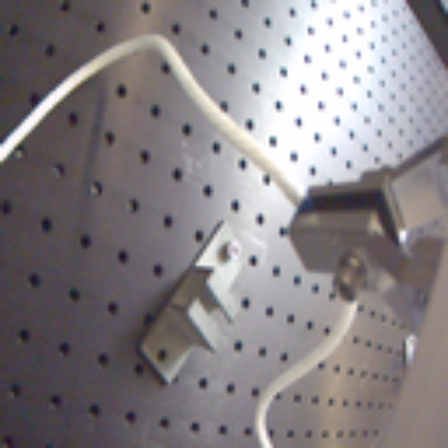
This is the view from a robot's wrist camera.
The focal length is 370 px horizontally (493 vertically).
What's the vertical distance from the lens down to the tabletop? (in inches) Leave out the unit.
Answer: 8.5
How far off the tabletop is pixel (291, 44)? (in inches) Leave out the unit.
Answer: 0.0
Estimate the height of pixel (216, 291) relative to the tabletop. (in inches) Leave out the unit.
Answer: 1.1
